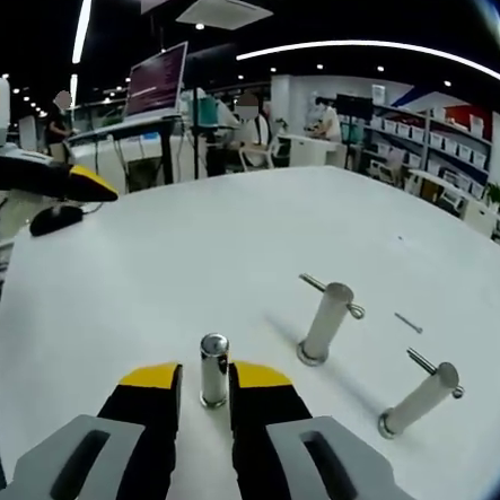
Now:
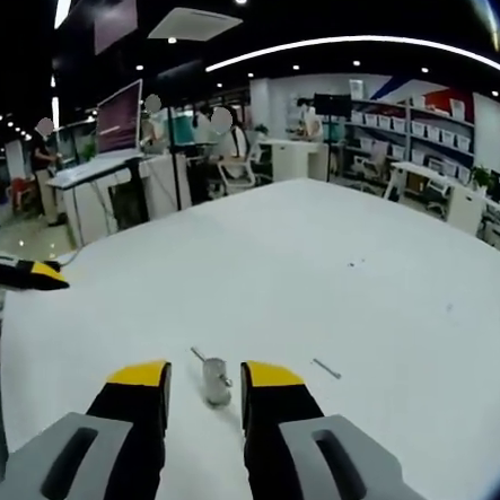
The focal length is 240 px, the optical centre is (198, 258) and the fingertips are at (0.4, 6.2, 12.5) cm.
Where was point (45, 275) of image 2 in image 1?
[85, 178]
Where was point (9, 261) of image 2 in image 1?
[40, 159]
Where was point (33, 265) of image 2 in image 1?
[71, 167]
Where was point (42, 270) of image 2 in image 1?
[82, 172]
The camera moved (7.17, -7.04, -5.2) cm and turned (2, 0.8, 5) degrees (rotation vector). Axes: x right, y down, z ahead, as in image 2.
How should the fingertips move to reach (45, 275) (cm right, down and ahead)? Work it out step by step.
Match in image 1: (85, 178)
Lens distortion: too large to triangulate
Depth by eye ~ 22.3 cm
Right of the camera ~ -16.7 cm
Down from the camera ~ 1.9 cm
Offset = (right, down, depth) - fingertips = (-16.7, 1.9, 22.3) - (0.4, 6.2, 12.5) = (-17.1, -4.3, 9.8) cm
Between the fingers? no
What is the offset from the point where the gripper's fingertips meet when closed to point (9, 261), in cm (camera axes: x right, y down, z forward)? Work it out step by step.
Match in image 1: (40, 159)
Lens distortion: too large to triangulate
Depth by eye ~ 21.1 cm
Right of the camera ~ -21.5 cm
Down from the camera ~ 0.3 cm
Offset = (right, down, depth) - fingertips = (-21.5, 0.3, 21.1) - (0.4, 6.2, 12.5) = (-21.9, -5.9, 8.6) cm
Between the fingers? no
